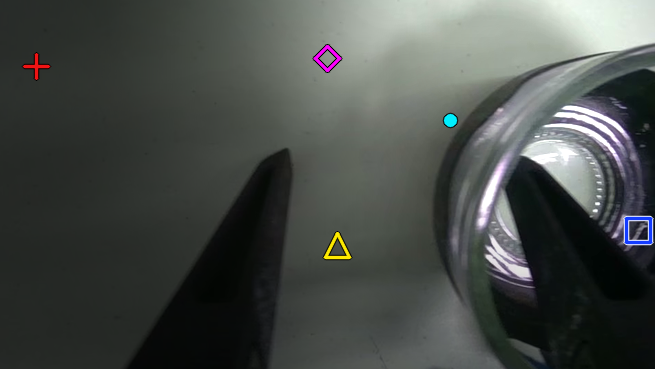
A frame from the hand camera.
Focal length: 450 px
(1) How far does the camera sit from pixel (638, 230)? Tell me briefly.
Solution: From the lens, pixel (638, 230) is about 0.13 m away.
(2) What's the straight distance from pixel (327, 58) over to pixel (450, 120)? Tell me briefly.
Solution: The direct distance between pixel (327, 58) and pixel (450, 120) works out to 0.04 m.
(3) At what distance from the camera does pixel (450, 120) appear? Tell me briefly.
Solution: The camera is separated from pixel (450, 120) by 0.13 m.
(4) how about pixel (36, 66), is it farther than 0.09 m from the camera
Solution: yep
